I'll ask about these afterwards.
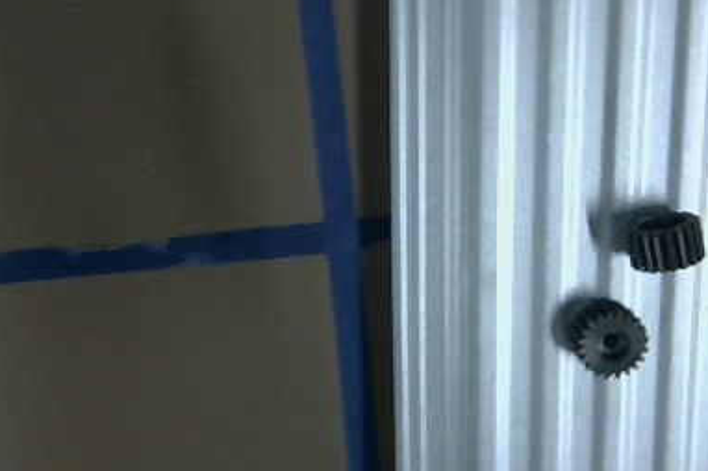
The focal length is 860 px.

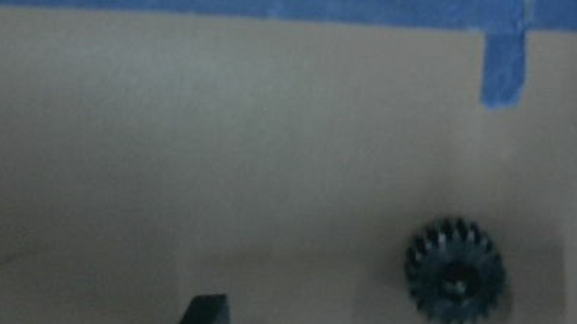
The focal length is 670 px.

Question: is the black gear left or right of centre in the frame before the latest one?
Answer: Right.

